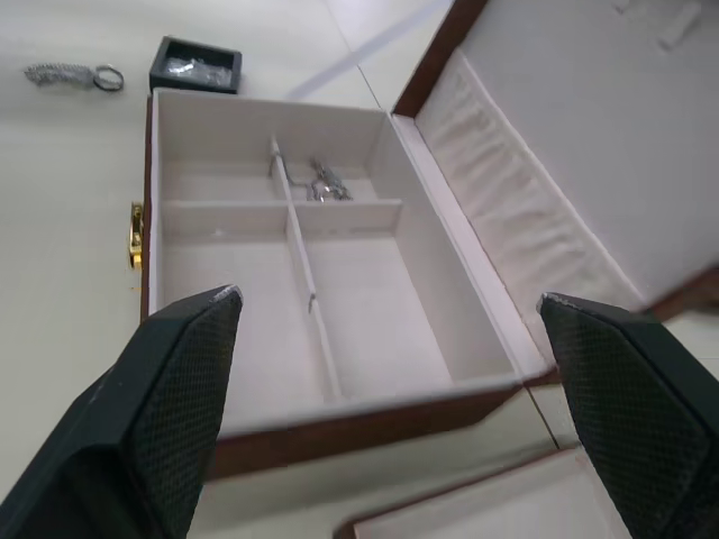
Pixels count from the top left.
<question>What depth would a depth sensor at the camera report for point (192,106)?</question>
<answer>28.2 cm.</answer>
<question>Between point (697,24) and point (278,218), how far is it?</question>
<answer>22.4 cm.</answer>
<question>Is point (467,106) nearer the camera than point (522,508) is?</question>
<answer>No.</answer>
